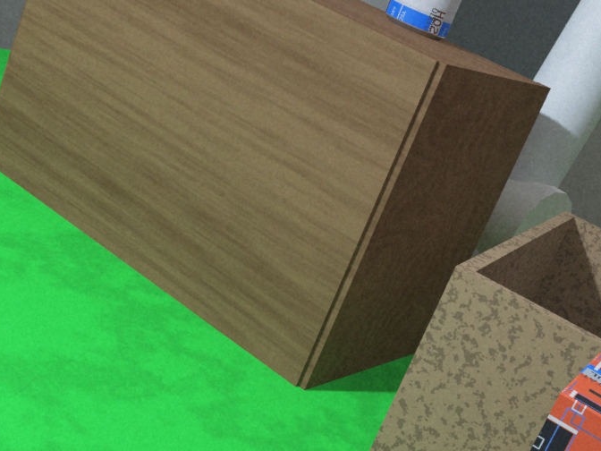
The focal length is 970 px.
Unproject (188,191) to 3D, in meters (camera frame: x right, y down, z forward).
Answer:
(-0.086, -0.026, 0.749)

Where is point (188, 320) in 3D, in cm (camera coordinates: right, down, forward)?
(-8.4, 7.2, 73.4)

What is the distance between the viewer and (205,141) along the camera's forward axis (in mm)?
738

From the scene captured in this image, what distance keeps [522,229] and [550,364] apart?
35.8 centimetres

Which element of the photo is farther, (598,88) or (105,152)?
(598,88)

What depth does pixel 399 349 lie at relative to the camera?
80.9 cm

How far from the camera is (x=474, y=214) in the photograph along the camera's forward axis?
0.79 meters

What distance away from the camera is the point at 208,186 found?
0.74 meters

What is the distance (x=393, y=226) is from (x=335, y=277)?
0.180 ft

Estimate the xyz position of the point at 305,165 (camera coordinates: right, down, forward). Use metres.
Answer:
(0.004, -0.043, 0.687)

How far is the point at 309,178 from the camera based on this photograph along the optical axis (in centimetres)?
68.6

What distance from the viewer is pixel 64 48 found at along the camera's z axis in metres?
0.82

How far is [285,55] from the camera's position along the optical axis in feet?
2.27

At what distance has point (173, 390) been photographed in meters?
0.63

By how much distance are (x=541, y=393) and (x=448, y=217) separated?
0.27 m

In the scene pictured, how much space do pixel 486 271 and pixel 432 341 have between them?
5.5cm

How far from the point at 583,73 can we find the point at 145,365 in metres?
0.46

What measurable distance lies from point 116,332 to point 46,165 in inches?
8.74

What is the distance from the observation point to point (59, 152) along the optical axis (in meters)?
0.83
